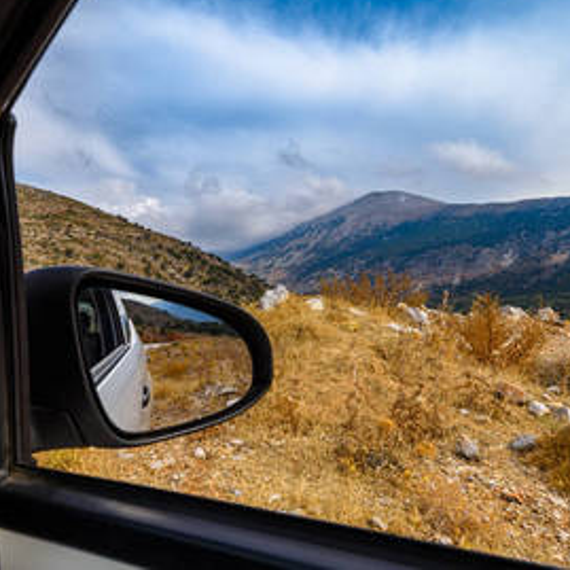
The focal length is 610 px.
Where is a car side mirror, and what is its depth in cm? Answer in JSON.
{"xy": [134, 359], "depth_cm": 61.5}
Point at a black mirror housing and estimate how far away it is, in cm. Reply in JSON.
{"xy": [73, 378], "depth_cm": 51.1}
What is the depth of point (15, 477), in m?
0.531
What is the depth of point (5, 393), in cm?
51.4
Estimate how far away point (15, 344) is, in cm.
51.8
